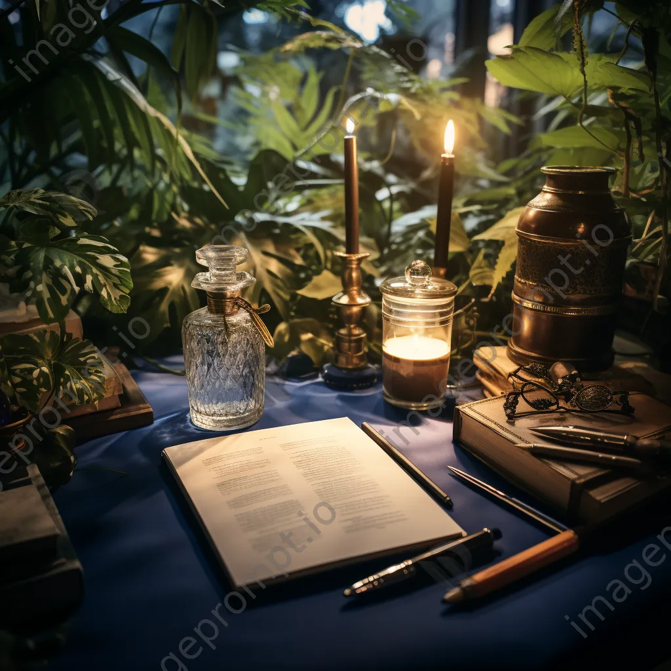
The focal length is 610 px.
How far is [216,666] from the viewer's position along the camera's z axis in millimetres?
479

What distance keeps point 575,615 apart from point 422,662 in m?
0.15

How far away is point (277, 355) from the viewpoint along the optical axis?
3.44ft

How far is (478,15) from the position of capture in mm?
2041

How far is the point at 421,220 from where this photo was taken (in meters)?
1.35

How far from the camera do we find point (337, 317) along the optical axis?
3.67 feet

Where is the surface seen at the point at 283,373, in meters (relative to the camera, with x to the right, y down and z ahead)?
(-0.09, 0.07, 1.07)

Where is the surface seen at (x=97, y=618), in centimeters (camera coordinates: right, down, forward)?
(-20, 24, 52)

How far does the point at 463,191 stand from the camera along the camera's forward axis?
1831 mm

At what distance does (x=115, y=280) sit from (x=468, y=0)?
180 cm

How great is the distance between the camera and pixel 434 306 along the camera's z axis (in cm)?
92

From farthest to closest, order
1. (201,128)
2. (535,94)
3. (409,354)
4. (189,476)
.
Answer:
(201,128), (535,94), (409,354), (189,476)

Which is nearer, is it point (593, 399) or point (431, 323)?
point (593, 399)

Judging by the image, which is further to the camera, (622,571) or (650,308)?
(650,308)

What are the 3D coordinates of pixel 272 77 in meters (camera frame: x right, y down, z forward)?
(-0.15, -0.62, 1.47)

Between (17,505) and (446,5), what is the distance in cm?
208

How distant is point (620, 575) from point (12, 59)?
1142 mm

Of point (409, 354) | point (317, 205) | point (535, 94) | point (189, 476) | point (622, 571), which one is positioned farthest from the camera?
point (535, 94)

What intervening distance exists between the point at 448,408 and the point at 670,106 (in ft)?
1.90

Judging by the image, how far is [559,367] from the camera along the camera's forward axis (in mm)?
844

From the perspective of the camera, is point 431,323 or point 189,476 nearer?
point 189,476

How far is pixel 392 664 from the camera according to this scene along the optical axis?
0.48m

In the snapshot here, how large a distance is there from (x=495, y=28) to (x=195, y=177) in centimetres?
138
